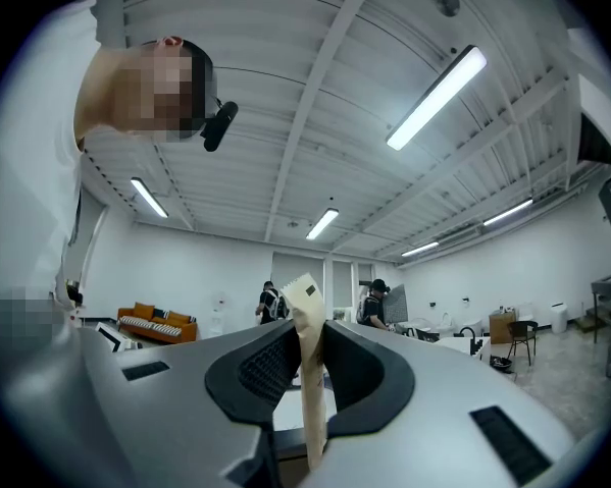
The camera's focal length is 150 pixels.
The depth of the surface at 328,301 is 13.9 feet.
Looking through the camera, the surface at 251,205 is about 9.3 feet away.
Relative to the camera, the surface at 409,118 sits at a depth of 3.0 feet.
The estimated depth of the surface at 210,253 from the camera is 11.9 feet.
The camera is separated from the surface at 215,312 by 9.9 feet.
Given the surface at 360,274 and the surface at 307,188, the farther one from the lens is the surface at 360,274.
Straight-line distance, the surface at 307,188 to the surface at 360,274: 12.3 feet.
